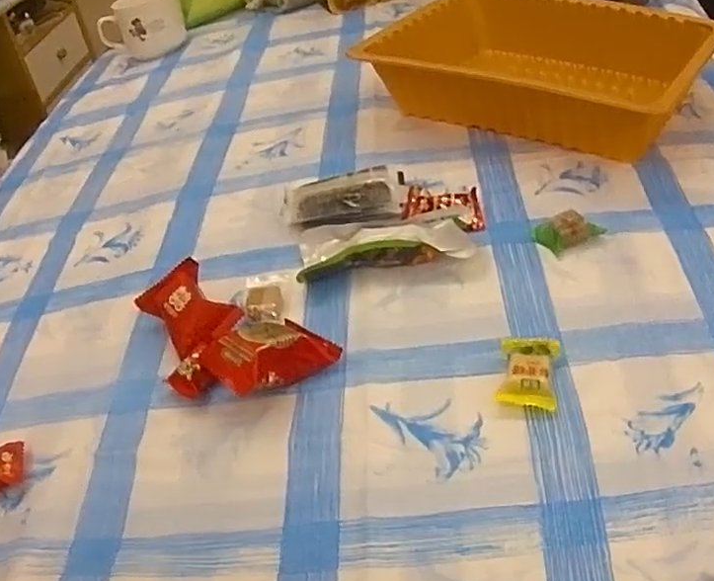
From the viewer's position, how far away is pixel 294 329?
0.417m

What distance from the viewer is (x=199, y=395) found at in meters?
0.423

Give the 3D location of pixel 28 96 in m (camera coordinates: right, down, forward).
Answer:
(-0.712, -0.449, 1.475)

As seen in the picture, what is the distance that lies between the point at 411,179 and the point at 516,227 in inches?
4.11

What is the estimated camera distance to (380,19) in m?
0.862

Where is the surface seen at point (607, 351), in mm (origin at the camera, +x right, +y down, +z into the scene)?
(139, 31, 393)

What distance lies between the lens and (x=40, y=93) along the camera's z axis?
4.905 ft

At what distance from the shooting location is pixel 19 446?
0.406 metres

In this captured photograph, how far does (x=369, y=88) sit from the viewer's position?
703 millimetres

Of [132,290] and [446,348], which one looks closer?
[446,348]

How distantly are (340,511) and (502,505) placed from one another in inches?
3.07

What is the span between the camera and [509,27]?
709mm

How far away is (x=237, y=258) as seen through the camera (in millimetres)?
521

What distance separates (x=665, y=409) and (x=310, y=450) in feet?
0.611

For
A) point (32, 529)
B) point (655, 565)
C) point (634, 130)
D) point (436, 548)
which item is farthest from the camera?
point (634, 130)

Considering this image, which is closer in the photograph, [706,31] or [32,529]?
[32,529]

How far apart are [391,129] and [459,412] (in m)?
0.322

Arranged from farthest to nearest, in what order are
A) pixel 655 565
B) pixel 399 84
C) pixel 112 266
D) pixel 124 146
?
pixel 124 146 → pixel 399 84 → pixel 112 266 → pixel 655 565

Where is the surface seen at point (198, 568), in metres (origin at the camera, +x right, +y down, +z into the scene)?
(-0.078, 0.131, 0.332)

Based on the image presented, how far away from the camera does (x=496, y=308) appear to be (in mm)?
434

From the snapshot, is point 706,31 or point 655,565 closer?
point 655,565

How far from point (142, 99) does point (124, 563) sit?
1.991ft

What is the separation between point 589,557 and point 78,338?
0.364 m
